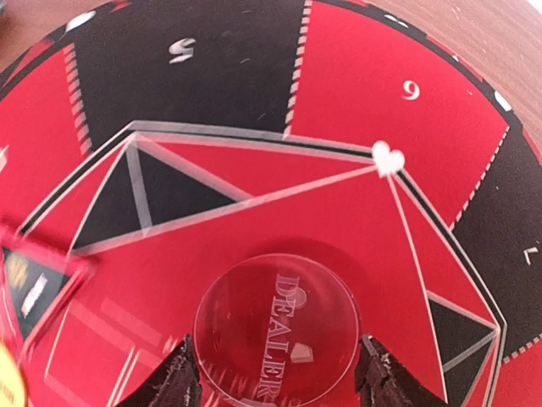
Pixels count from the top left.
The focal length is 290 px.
> Any idea how far the surface at (56, 221) is from the surface at (323, 108) (inches)? Just the number.
5.1
> Identify whichever of the surface at (513, 221) and the surface at (56, 221) lies farther from the camera.
surface at (513, 221)
> What's the distance from my viewpoint to the surface at (192, 320) (inches)? Just the number.
4.0
> Looking at this photo, is the surface at (323, 108) or the surface at (328, 300) farther from where the picture was taken?
surface at (323, 108)
> Could you estimate how far the surface at (467, 268) is from the camera (inches)? Just the number.
4.5
> I'd like the distance from the camera to the surface at (352, 119). Give it in inches. Just the number.
4.8
